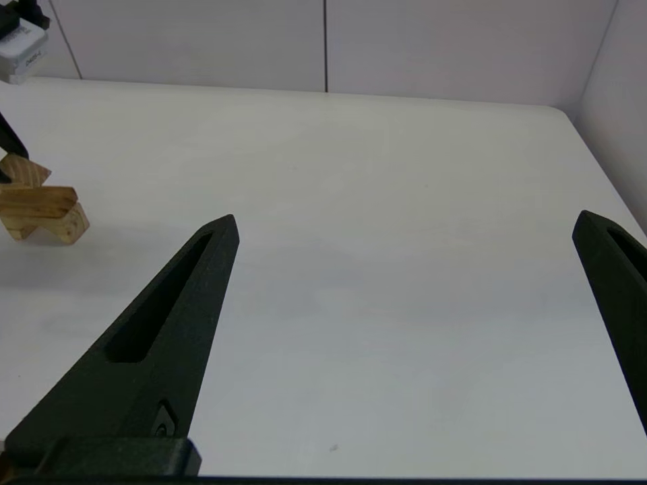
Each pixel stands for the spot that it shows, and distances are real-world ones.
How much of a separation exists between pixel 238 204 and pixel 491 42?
0.420m

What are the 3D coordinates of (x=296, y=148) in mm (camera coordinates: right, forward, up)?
(-31, 543, 116)

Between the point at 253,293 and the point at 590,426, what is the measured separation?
0.251m

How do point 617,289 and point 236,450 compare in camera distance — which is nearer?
point 617,289

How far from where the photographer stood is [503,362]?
0.290m

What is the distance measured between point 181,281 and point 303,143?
1.544ft

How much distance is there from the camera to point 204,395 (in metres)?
0.282

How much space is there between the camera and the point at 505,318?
321 mm

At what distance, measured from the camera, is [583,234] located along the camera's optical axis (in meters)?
0.113

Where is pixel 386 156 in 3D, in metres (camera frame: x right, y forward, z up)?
(0.077, 0.522, 0.104)

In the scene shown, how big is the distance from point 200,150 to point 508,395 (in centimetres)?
43.7

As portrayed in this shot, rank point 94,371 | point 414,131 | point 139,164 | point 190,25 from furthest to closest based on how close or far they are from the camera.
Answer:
point 190,25 > point 414,131 > point 139,164 > point 94,371

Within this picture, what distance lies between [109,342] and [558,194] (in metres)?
0.479

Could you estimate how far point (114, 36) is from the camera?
2.206 ft

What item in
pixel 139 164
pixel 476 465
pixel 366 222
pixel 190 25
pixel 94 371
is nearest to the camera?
pixel 94 371

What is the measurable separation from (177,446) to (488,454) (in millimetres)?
234

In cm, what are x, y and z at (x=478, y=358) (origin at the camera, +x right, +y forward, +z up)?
(10.9, 29.4, -8.1)

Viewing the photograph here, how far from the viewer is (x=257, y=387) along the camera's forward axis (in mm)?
285

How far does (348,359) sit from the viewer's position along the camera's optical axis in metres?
0.298

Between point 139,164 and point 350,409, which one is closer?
point 350,409

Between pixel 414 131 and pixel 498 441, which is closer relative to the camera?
pixel 498 441

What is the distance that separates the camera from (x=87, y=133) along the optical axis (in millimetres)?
585

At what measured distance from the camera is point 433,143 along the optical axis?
54.8cm
